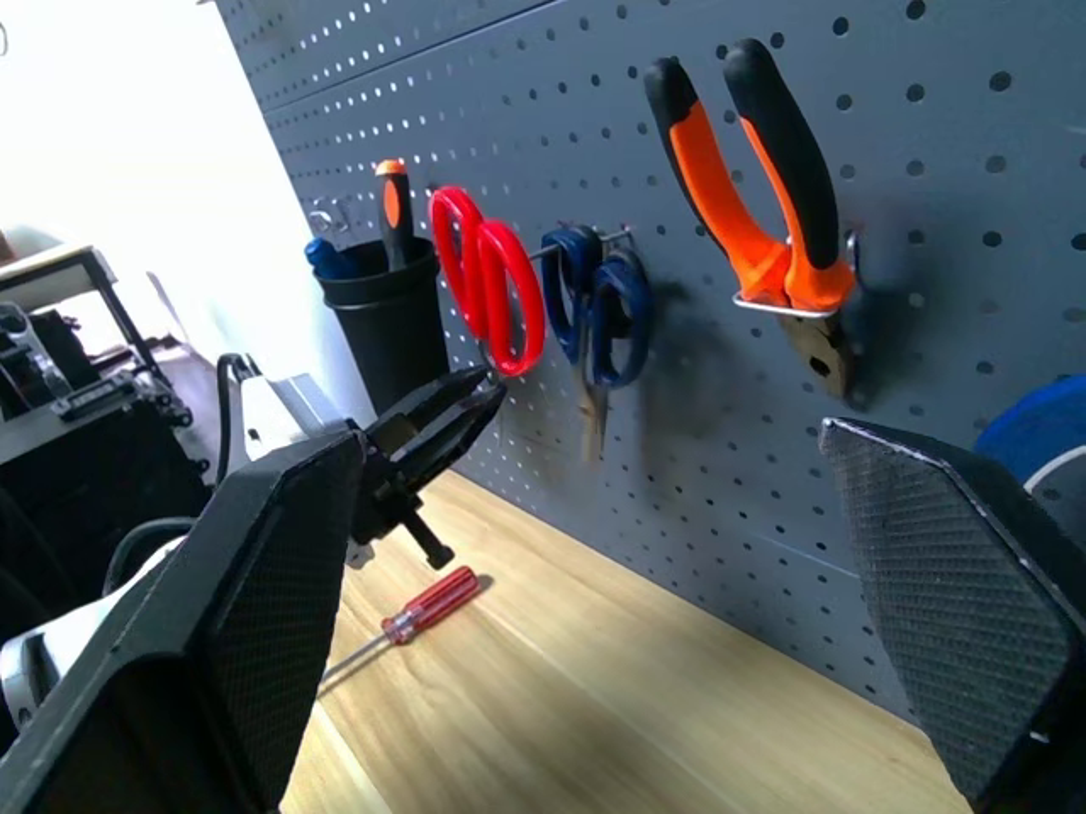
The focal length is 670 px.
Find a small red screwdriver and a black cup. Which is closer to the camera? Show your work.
Small red screwdriver: pixel (450, 592), depth ≈ 55.6 cm
Black cup: pixel (386, 309), depth ≈ 42.6 cm
Compare the depths: 42.6 < 55.6
Closer to the camera: black cup
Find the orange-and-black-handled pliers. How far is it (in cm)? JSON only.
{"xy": [805, 275], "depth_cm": 23.1}
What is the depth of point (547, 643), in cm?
50.1
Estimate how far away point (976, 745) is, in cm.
7.0
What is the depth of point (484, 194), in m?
0.436
